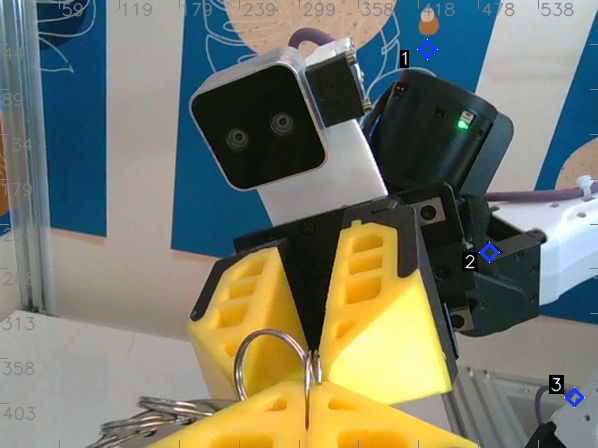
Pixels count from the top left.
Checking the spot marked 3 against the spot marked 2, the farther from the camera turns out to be the spot marked 3.
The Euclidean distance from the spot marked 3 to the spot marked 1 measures 461 mm.
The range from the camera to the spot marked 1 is 612 mm.
